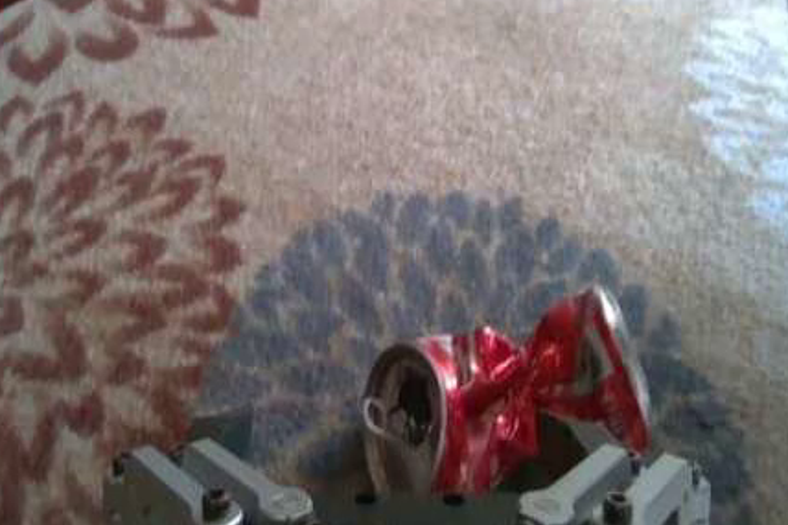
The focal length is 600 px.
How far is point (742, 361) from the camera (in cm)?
28.9
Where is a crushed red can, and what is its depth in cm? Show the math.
Position in the image: (453, 404)
Edges: (366, 432), (637, 364)
Apparent size = sqrt((637 - 366)**2 + (432 - 364)**2) = 279 px
Physical size ~ 10.3 cm
Distance = focal length * physical size / apparent size = 600 * 10.3 / 279 = 22.2 cm
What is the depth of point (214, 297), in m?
0.307
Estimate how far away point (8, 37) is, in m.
0.471
